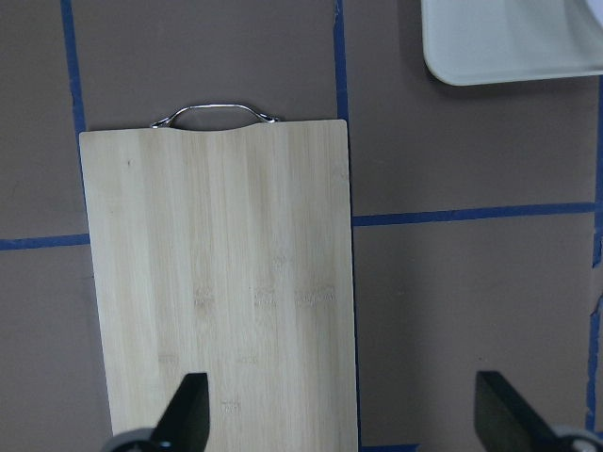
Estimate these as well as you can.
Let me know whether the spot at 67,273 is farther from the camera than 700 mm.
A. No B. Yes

A

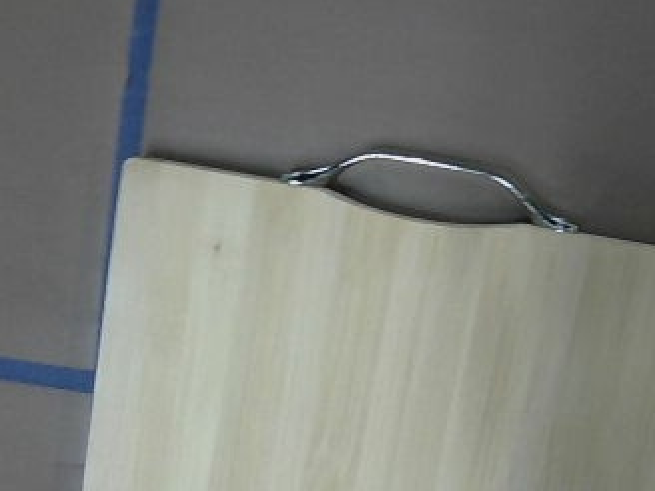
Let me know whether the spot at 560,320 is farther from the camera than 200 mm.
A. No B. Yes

B

